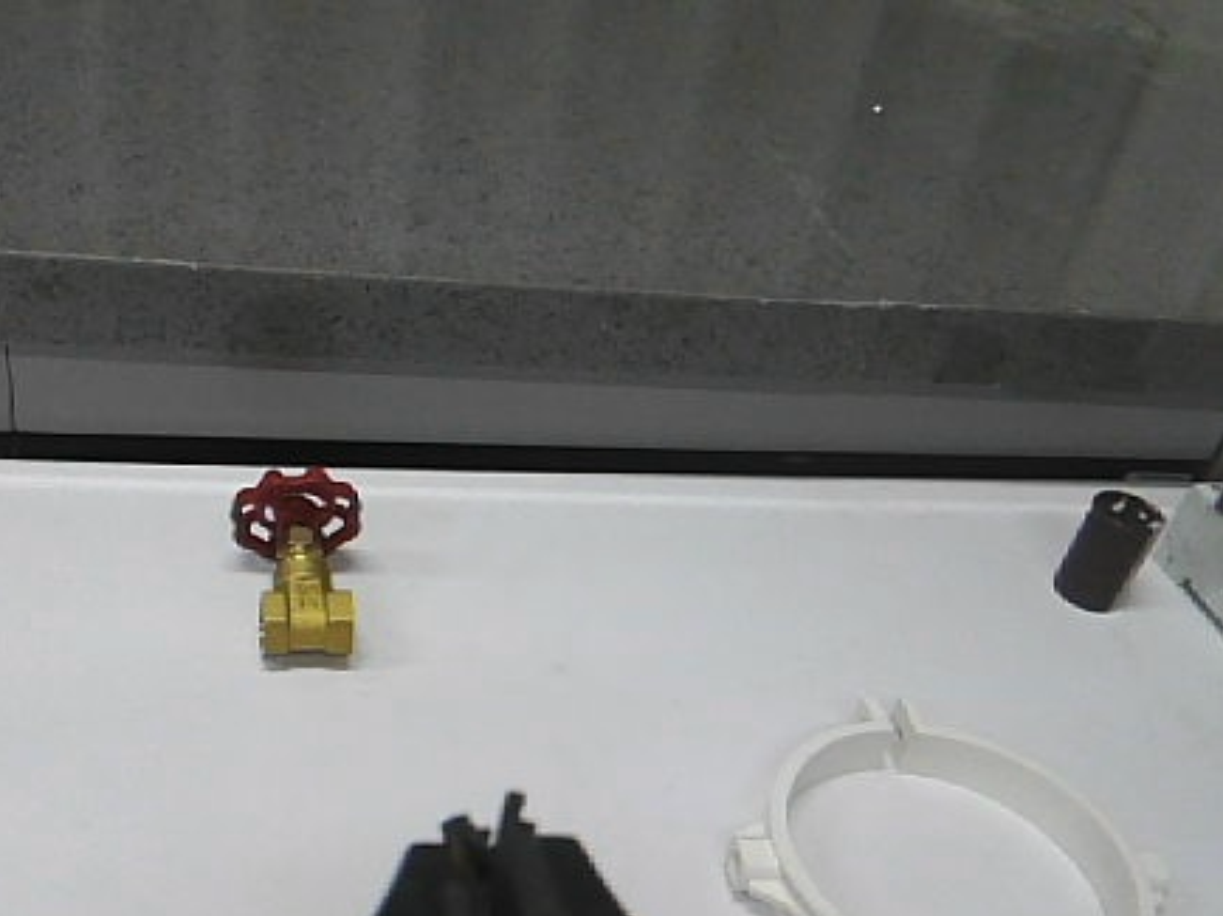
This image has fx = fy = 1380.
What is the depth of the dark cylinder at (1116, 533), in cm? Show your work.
Physical span ≈ 5.1 cm
Endpoints: (1080, 603), (1136, 496)
Span in the image = sqrt((1136 - 1080)^2 + (603 - 496)^2) = 121 px
Distance = focal length * physical span / span in the image = 1380 * 5.1 / 121 = 58.2 cm
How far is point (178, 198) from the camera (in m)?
0.596
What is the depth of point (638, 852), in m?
0.473
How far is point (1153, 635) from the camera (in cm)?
60.8
